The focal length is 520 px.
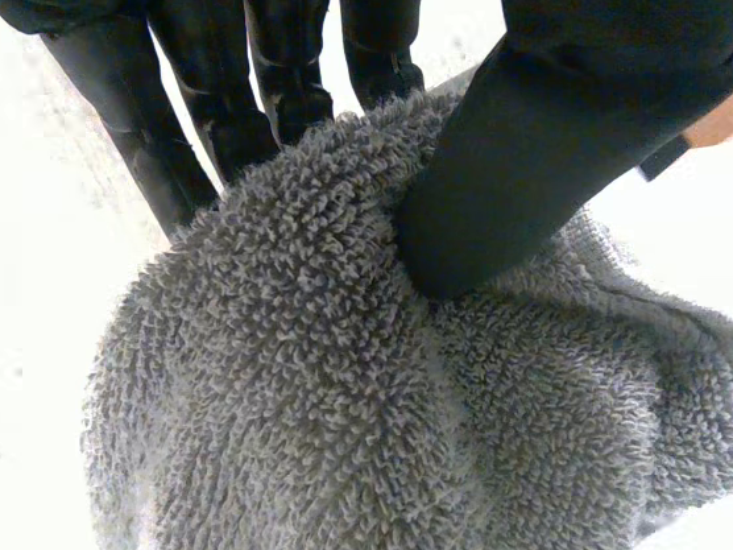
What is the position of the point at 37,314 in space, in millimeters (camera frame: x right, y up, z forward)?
(-425, -51, 658)

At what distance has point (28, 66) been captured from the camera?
0.65m

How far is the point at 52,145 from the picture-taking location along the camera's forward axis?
0.66 m

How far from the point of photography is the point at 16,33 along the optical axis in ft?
2.11

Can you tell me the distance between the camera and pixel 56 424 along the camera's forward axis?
0.67m

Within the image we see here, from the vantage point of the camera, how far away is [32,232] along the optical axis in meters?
0.65

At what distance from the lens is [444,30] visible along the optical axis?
100.9cm

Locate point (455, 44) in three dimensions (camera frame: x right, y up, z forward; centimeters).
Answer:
(17.4, 45.3, 102.5)

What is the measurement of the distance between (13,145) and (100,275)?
0.618 feet

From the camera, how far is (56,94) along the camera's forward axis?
66.2 cm

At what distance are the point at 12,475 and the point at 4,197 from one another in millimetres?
352

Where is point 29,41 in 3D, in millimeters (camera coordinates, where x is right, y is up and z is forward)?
(-423, 294, 648)

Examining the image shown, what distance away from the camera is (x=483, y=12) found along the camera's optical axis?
106.2 cm

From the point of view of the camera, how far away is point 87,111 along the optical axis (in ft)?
2.24
